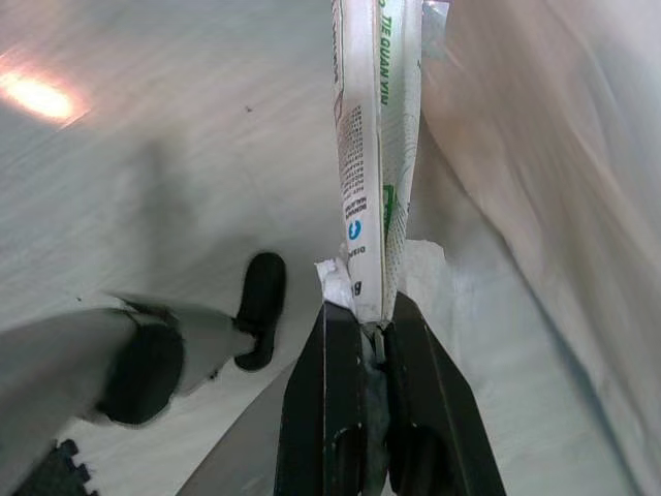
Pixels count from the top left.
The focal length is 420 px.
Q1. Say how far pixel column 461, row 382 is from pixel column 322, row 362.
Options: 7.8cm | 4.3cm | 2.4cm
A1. 2.4cm

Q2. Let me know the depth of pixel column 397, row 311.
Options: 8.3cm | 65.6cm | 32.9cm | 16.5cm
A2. 8.3cm

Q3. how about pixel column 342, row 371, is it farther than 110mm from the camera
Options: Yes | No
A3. No

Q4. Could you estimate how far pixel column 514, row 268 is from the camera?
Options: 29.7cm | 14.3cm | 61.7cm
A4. 61.7cm

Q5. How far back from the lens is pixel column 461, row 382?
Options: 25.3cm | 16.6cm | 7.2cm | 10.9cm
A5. 7.2cm

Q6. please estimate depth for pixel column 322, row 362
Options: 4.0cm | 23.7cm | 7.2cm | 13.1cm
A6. 7.2cm

